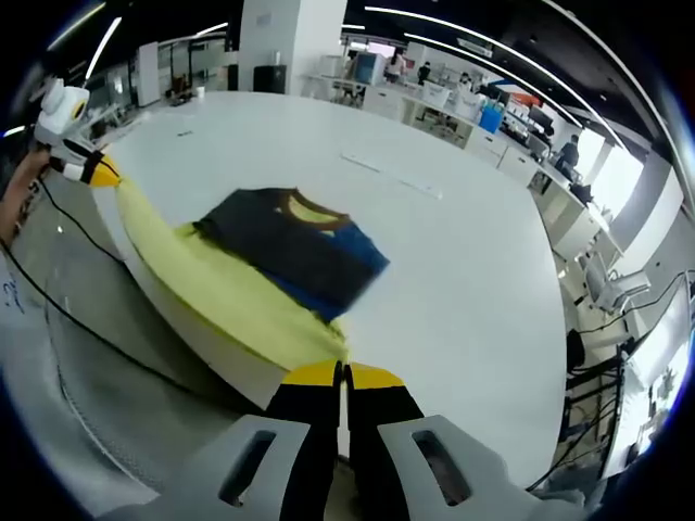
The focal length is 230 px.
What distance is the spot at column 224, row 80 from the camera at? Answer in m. Looks like 2.765 m.
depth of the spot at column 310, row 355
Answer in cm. 13.9 cm.
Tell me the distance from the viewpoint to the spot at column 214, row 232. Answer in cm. 34.2 cm.
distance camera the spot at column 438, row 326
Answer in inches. That's 12.3 in.
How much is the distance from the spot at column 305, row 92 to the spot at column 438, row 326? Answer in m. roughly 3.213 m
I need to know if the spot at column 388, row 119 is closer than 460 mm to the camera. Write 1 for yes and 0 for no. 0
